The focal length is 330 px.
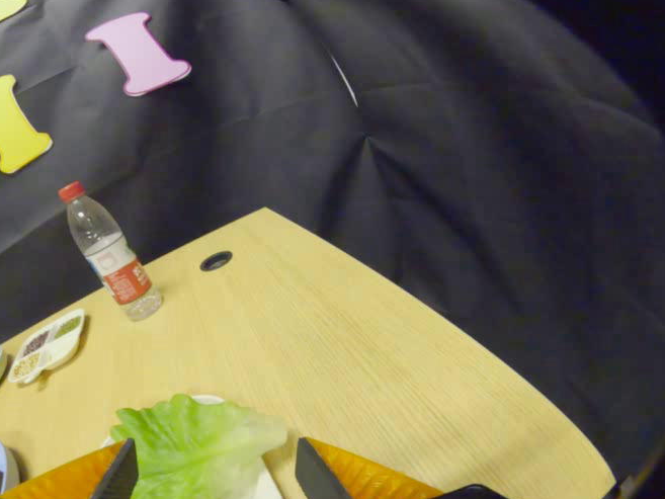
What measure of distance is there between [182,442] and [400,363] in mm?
172

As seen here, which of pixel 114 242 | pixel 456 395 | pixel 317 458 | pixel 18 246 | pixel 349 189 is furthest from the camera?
pixel 349 189

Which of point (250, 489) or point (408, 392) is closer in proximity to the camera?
point (250, 489)

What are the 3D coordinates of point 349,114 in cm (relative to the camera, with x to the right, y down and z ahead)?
(7.9, -43.9, 86.2)

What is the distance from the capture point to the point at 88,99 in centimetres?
53.1

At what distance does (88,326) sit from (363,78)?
88.1 centimetres

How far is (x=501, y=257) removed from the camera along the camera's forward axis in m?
0.71

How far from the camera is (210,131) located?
2.346 feet

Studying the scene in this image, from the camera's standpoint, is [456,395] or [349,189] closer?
[456,395]

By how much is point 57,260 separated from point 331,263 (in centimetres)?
66.3

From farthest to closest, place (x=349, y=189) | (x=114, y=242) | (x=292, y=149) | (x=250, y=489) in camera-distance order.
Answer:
(x=349, y=189) > (x=292, y=149) > (x=114, y=242) > (x=250, y=489)

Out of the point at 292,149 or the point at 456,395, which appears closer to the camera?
the point at 456,395

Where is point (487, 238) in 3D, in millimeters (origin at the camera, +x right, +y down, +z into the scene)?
(384, -46, 728)

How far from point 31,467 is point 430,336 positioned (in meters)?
0.41

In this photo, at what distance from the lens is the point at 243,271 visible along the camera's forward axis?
444 mm

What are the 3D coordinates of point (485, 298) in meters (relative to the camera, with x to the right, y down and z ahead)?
(0.430, 0.125, 0.812)

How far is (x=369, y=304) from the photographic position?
0.31 m

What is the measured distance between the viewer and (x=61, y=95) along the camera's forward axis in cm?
48.8

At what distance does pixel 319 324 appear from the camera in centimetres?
29.8

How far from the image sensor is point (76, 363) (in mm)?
312

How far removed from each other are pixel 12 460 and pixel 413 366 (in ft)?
1.31

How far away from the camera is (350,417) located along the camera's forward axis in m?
0.19

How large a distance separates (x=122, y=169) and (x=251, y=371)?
0.65 metres
